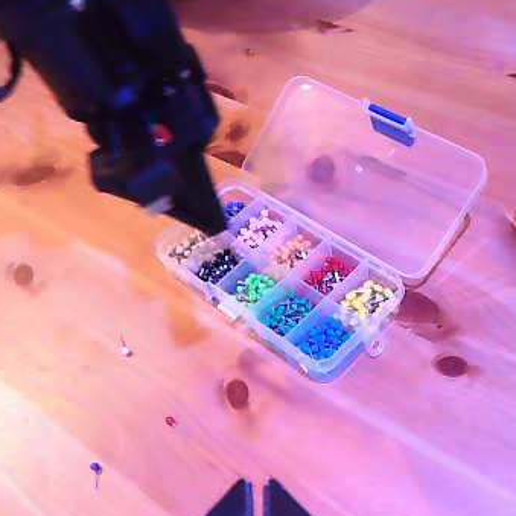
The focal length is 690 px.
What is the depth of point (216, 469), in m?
0.316
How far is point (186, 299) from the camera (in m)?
0.372
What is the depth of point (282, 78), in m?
0.455
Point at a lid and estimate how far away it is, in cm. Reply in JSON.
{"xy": [382, 181], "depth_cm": 39.0}
